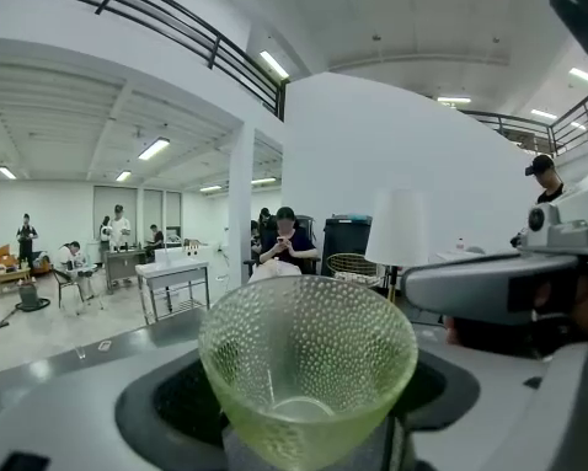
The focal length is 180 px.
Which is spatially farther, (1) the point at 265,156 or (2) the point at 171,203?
(2) the point at 171,203

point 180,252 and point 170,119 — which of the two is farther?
point 180,252

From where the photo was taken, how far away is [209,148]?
133.24 inches

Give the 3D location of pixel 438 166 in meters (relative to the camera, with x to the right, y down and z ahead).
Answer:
(1.926, -0.961, 2.058)

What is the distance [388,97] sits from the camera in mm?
2265

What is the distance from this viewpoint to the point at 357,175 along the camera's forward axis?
255.1 cm

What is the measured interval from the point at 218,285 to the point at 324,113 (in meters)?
3.624

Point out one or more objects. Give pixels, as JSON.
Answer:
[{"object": "cup", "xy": [305, 365]}]

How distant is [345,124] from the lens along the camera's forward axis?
2.588 m

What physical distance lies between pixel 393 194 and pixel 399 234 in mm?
90

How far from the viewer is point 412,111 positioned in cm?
213.2

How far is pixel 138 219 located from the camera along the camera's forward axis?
194.73 inches

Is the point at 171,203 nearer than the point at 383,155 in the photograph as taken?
No

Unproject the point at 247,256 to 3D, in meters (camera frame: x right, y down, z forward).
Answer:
(-0.643, 0.288, 2.541)

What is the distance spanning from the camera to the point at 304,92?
2.871 metres

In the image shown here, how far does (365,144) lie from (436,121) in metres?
1.081

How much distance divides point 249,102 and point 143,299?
2.847 m

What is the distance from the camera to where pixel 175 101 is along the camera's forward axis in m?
1.969
